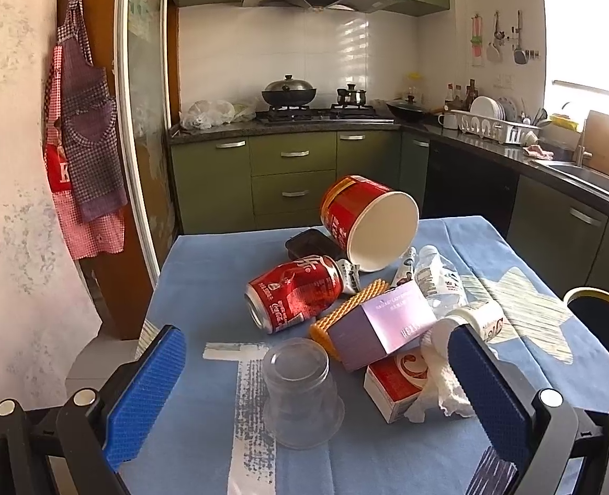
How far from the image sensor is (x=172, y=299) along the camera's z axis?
440mm

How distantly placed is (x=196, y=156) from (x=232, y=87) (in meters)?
0.658

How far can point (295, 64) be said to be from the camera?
1877 millimetres

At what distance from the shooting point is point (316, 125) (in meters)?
1.597

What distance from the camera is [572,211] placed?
29.34 inches

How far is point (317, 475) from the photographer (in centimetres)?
22.4

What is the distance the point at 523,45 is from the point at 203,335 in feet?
6.448

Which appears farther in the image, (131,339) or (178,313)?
(131,339)

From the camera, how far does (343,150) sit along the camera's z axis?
1690mm

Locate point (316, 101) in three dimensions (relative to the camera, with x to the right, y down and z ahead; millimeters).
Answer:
(79, -983, 2013)

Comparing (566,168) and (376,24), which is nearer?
(566,168)

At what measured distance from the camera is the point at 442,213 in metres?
1.474

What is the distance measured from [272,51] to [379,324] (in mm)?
2046

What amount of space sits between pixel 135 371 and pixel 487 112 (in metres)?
1.834

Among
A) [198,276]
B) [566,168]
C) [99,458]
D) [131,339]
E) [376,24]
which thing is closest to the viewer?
[99,458]

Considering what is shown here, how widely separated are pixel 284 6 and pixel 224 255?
1.957 m

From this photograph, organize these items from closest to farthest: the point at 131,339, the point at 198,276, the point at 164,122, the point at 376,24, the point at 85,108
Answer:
the point at 198,276 < the point at 85,108 < the point at 131,339 < the point at 164,122 < the point at 376,24

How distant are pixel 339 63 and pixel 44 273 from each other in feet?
6.761

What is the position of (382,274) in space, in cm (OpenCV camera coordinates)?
(12.3, 4.3, 49.6)

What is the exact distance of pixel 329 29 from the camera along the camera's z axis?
181.0 centimetres

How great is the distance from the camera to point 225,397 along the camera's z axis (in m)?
0.299

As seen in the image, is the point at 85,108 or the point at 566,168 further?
the point at 566,168

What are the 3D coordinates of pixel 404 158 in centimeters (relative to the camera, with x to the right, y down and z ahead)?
(57.2, -51.2, 174.3)
